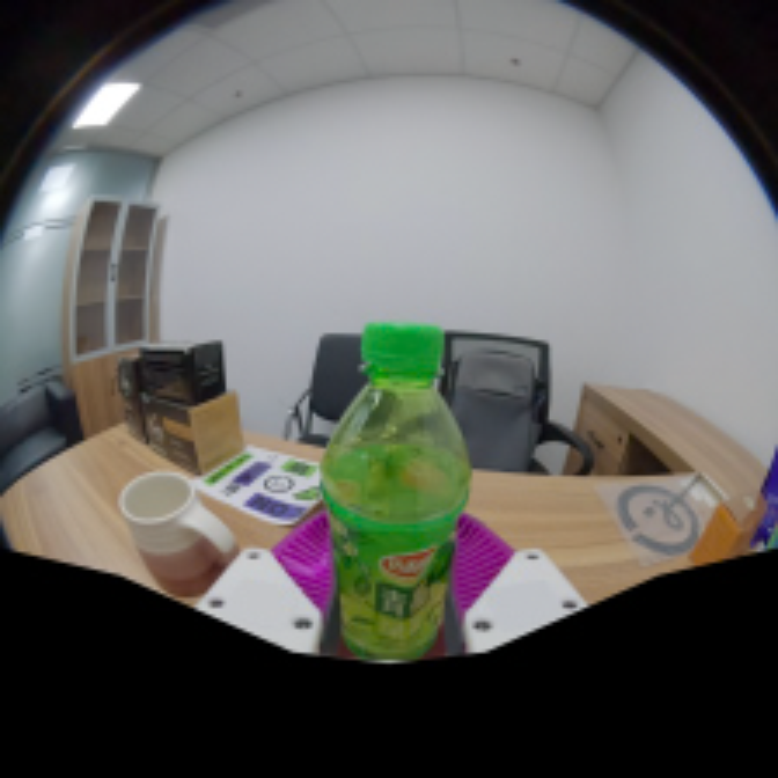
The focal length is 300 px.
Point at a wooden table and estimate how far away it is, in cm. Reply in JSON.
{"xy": [557, 522], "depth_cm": 28.2}
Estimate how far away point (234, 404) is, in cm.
38.7
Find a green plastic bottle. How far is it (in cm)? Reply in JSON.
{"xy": [390, 487], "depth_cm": 8.6}
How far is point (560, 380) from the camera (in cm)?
137.2
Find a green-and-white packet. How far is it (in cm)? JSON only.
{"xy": [255, 484], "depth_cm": 33.7}
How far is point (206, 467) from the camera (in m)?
0.338
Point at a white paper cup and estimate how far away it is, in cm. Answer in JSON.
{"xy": [161, 529], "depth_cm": 14.1}
